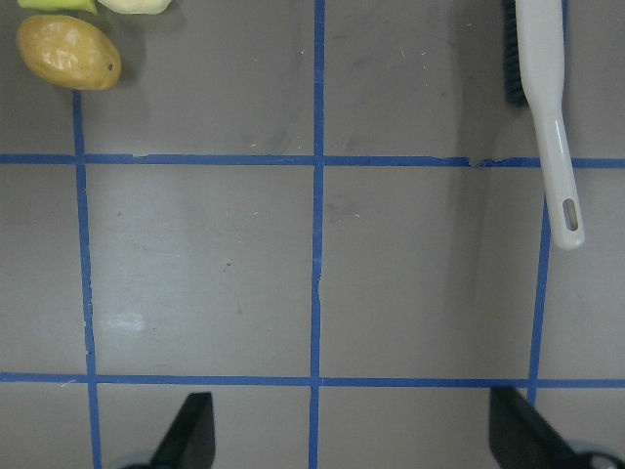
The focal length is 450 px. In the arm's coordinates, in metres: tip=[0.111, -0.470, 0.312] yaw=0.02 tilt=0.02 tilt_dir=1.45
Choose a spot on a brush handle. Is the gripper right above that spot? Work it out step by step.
Brush handle: at (539, 17)
Spot straight below the gripper: (327, 266)
Offset right in the image ≈ 0.187 m
Offset up in the image ≈ 0.225 m
Image right, in the arm's axes = (cos(yaw), sin(yaw)) = (cos(0.02), sin(0.02)) = (1.000, 0.020)
Image up, in the arm's axes = (-sin(yaw), cos(yaw)) = (-0.020, 1.000)
Move = offset right × image right + offset up × image up = 0.187 × (1.000, 0.020) + 0.225 × (-0.020, 1.000) = (0.182, 0.229) m
Goal = tip + move = (0.111, -0.470) + (0.182, 0.229) = (0.293, -0.241) m
Distance to move = √(0.182² + 0.229²) = 0.293 m
Lined up (within 0.02 m)? 0.293 ≥ 0.02, so no
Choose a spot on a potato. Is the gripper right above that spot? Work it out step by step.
Potato: at (65, 51)
Spot straight below the gripper: (327, 266)
Offset right in the image ≈ -0.226 m
Offset up in the image ≈ 0.204 m
Image right, in the arm's axes = (cos(yaw), sin(yaw)) = (cos(0.02), sin(0.02)) = (1.000, 0.020)
Image up, in the arm's axes = (-sin(yaw), cos(yaw)) = (-0.020, 1.000)
Move = offset right × image right + offset up × image up = -0.226 × (1.000, 0.020) + 0.204 × (-0.020, 1.000) = (-0.230, 0.199) m
Goal = tip + move = (0.111, -0.470) + (-0.230, 0.199) = (-0.119, -0.271) m
Distance to move = √((-0.230)² + 0.199²) = 0.304 m
Lined up (within 0.02 m)? 0.304 ≥ 0.02, so no
